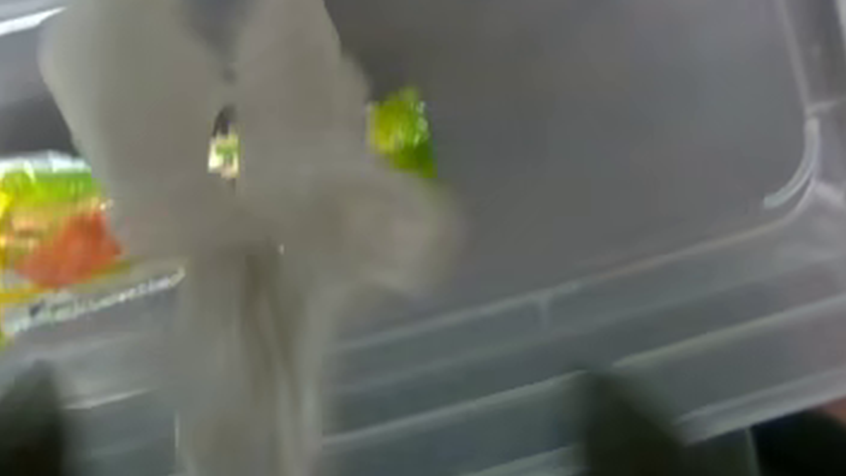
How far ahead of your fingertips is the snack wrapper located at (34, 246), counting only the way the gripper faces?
about 98 millimeters
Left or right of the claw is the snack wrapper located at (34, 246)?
left
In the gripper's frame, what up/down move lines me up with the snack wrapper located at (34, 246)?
35 millimeters down
